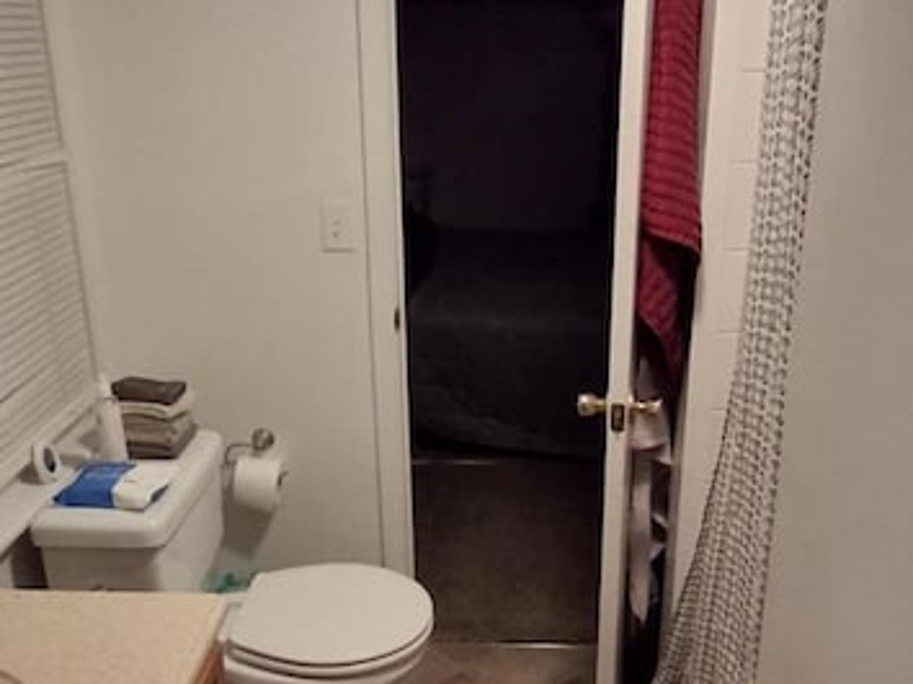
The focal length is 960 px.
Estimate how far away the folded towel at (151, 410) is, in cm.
202.3
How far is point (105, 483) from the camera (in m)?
1.80
